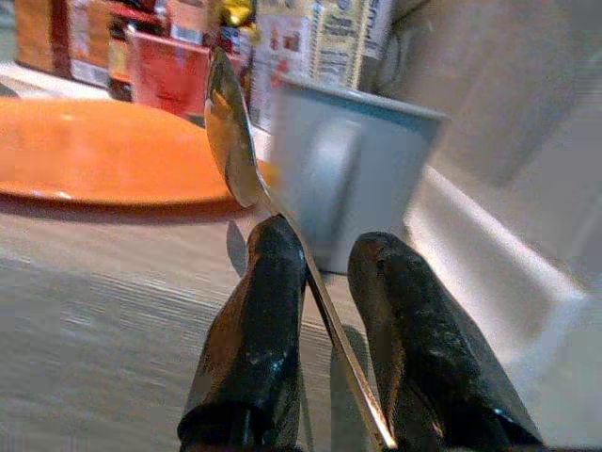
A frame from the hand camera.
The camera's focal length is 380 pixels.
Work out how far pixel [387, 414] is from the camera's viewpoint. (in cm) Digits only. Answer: 6.9
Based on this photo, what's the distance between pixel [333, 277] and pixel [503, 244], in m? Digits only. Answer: 0.087
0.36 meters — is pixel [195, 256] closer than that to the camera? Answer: Yes.
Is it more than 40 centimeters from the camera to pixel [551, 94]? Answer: No.
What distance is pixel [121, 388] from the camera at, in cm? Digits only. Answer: 14.7
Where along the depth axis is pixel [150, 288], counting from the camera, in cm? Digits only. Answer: 13.2
